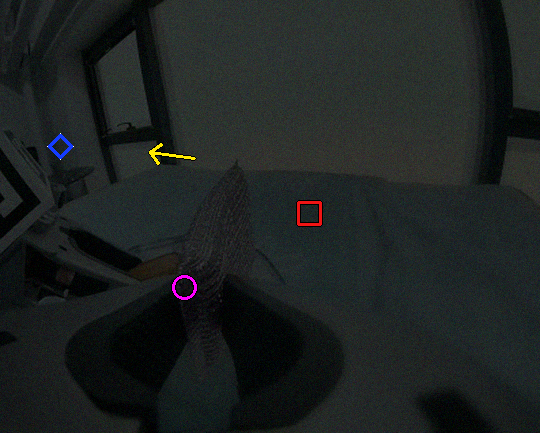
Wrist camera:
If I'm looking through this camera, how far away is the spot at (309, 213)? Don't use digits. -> four hundred forty-four millimetres
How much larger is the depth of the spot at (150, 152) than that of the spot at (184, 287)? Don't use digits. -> one thousand two hundred twenty-two millimetres
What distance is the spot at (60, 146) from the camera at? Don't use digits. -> one thousand three hundred forty-one millimetres
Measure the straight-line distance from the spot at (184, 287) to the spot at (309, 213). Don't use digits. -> three hundred eighty-two millimetres
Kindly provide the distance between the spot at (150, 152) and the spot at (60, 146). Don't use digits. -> one thousand three hundred four millimetres
